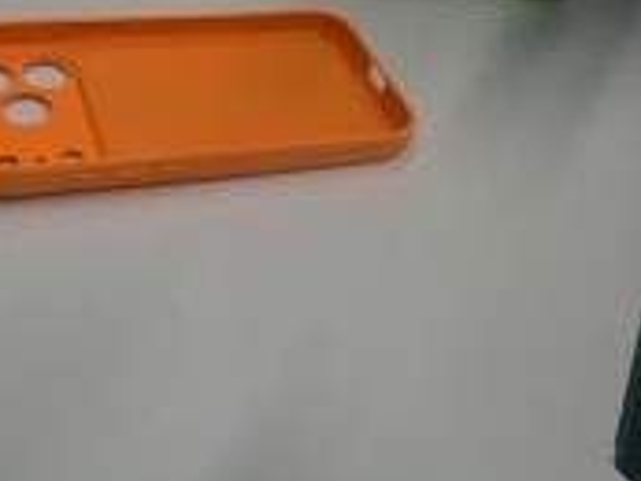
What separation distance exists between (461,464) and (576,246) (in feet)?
0.317

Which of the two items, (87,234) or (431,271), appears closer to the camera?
(87,234)

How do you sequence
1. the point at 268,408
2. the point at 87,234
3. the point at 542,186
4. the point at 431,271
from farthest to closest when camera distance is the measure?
the point at 542,186 > the point at 431,271 > the point at 87,234 > the point at 268,408

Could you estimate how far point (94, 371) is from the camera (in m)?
0.198

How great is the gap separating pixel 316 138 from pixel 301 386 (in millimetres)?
87

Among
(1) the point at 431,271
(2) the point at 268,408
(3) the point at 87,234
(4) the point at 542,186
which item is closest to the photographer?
(2) the point at 268,408

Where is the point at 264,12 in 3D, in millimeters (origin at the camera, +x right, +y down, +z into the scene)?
(-22, -86, 306)

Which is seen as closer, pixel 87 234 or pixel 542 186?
pixel 87 234

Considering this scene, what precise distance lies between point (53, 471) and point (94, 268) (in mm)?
62

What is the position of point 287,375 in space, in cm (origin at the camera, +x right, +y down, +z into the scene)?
(-1.0, 3.6, 21.4)

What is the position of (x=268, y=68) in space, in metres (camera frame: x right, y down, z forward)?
(-0.020, -0.063, 0.297)

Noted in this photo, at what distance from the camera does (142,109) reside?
0.871 feet

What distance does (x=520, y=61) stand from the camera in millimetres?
344

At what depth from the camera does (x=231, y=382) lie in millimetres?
207

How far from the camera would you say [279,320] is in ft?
0.739

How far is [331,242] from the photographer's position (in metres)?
0.251

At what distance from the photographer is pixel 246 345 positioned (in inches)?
8.53

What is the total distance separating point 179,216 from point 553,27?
8.06 inches

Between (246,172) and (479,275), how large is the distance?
0.078m

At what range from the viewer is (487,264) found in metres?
0.262

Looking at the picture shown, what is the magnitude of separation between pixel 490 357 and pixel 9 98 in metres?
0.169

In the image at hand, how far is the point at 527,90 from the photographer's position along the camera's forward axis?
332mm

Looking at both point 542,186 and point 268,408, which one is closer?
point 268,408
